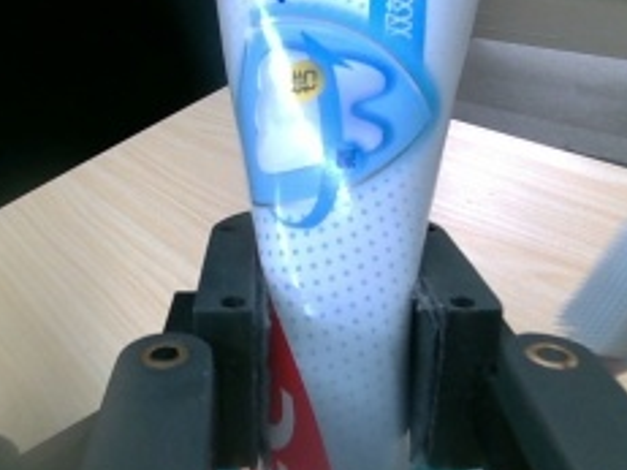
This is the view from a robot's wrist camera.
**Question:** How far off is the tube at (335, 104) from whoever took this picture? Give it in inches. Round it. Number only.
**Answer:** 3

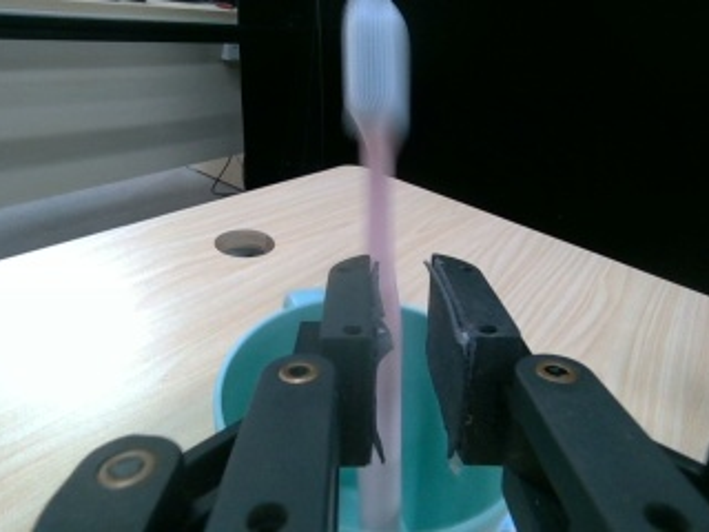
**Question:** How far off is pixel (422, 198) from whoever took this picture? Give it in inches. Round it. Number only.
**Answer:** 21

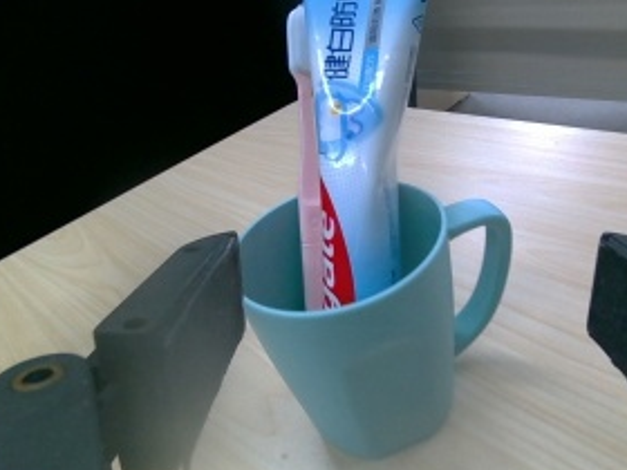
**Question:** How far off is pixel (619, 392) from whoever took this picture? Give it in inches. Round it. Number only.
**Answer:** 8

